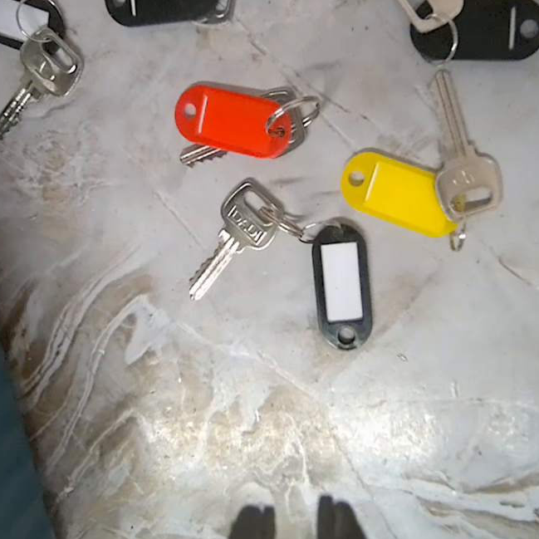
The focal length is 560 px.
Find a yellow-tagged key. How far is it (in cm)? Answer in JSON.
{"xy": [389, 188], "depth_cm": 21.8}
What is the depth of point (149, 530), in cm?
25.5
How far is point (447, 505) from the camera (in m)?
0.231
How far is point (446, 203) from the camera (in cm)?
21.5
